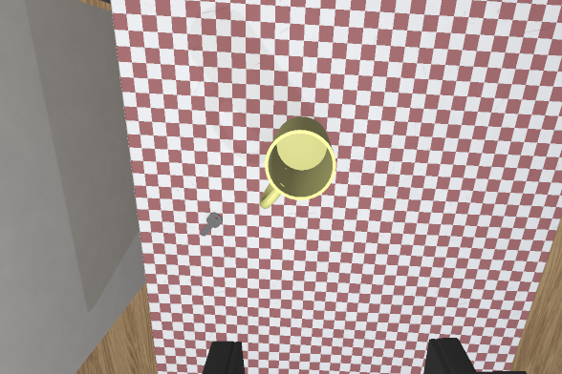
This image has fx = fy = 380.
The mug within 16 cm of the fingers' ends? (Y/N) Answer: N
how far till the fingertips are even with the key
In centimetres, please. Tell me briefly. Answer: Around 34.0 cm to go.
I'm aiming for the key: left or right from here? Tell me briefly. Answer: Left, that's it.
